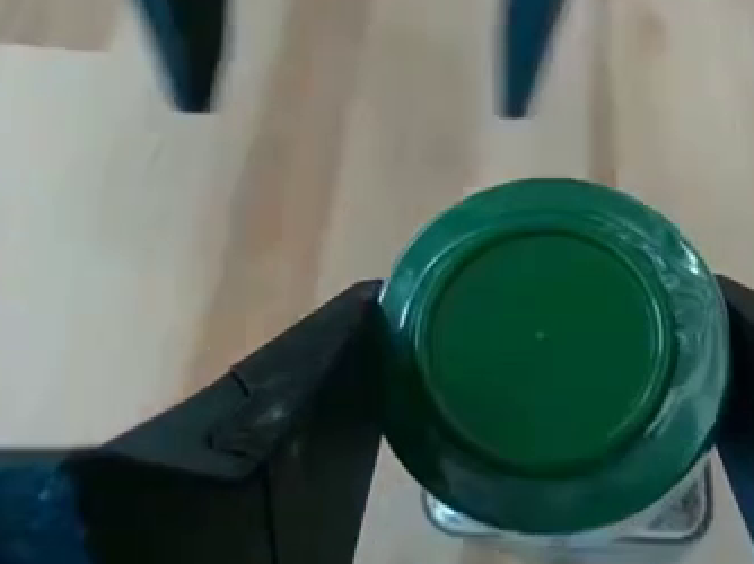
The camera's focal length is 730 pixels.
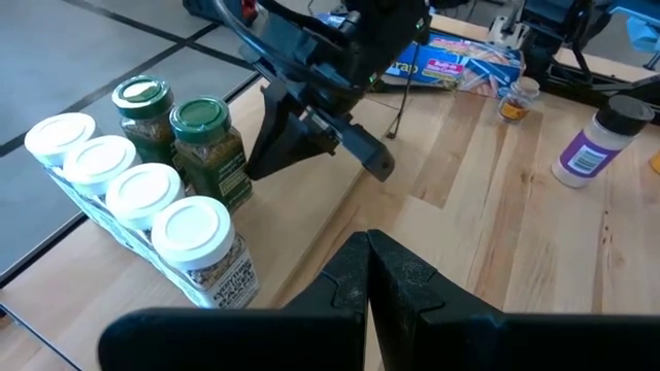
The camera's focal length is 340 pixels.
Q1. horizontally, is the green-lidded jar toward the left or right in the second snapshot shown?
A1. left

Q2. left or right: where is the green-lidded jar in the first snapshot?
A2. right

